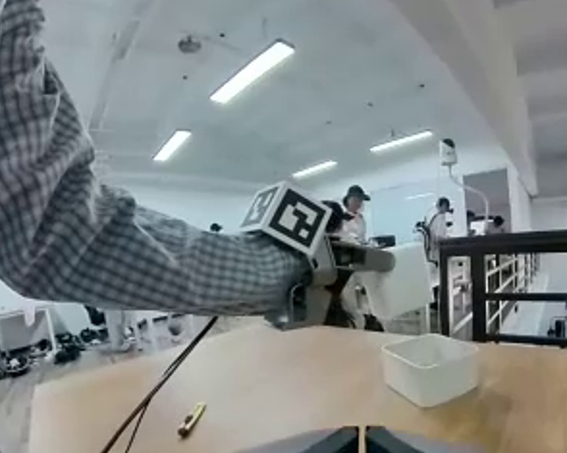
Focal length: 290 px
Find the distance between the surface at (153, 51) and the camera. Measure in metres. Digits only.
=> 3.52
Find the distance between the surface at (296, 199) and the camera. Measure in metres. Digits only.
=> 0.33
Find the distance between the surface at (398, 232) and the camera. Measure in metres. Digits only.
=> 5.50
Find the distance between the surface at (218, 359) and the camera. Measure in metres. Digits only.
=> 0.70
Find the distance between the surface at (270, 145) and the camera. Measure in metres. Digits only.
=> 7.09
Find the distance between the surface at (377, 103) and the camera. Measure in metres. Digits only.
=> 5.10
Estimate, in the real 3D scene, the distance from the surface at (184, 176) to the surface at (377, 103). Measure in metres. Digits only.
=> 4.03
